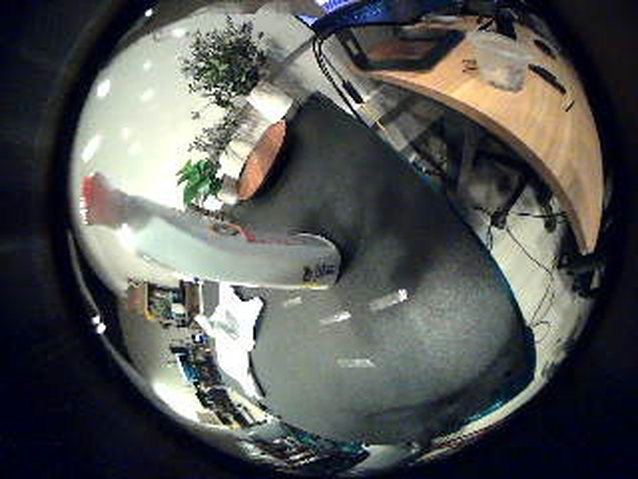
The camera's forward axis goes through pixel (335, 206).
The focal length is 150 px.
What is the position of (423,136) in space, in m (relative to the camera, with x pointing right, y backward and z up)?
(0.553, -0.856, 0.433)

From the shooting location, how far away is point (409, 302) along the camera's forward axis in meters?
0.119

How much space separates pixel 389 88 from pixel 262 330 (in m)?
0.932

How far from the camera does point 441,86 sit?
7.20 inches

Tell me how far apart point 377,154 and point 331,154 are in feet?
0.292

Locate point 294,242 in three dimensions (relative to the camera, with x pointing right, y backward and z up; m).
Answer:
(-0.044, -0.138, -0.038)

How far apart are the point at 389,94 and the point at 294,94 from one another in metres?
0.437

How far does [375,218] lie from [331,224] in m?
0.064

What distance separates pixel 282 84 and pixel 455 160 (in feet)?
2.140

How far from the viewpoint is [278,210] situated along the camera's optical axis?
295 millimetres

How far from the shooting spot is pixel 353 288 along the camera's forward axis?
156 millimetres

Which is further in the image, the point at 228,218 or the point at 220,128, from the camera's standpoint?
the point at 228,218

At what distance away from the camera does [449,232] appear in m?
0.121

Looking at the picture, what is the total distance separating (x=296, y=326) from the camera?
7.00 inches

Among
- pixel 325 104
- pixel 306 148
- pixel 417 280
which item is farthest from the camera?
pixel 325 104

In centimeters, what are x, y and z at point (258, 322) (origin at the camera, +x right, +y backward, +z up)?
(-16.6, -22.5, -24.3)

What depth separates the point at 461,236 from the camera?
0.370ft

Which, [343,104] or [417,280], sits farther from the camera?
[343,104]

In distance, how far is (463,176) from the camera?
17.47 inches

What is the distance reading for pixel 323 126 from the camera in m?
0.305

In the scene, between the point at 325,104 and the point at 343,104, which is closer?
the point at 325,104

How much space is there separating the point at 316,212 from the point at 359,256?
0.325 ft

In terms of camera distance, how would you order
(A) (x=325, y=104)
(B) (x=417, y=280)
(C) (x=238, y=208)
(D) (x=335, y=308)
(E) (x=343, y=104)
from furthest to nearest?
1. (E) (x=343, y=104)
2. (C) (x=238, y=208)
3. (A) (x=325, y=104)
4. (D) (x=335, y=308)
5. (B) (x=417, y=280)
